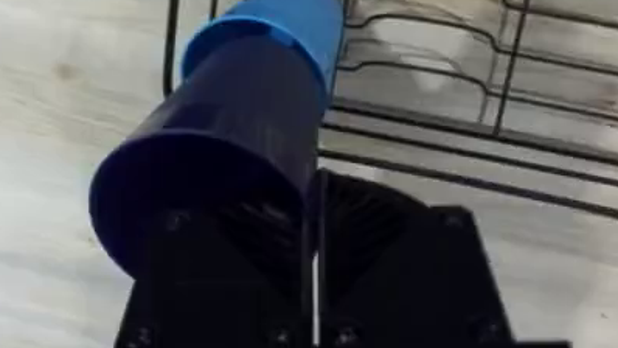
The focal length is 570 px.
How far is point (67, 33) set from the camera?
40.3 cm

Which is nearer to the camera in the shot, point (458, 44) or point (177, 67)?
point (458, 44)

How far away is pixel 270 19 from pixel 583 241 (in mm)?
268

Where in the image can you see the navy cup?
(225, 153)

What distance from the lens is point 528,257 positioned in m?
0.40

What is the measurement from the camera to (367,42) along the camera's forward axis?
0.37 meters

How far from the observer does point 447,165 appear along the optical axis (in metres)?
0.39

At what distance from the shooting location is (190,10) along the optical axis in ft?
1.27

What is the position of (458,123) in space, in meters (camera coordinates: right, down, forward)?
(0.100, -0.034, 0.378)

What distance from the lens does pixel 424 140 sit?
0.39 meters

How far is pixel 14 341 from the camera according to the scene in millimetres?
476

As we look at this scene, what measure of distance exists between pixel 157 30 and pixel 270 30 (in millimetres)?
160

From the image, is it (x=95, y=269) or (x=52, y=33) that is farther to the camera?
(x=95, y=269)

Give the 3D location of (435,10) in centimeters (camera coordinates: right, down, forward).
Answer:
(8.2, -10.6, 36.2)

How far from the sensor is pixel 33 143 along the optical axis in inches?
16.90

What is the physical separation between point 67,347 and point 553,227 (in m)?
0.39

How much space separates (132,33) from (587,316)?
0.37m

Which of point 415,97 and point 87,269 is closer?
point 415,97
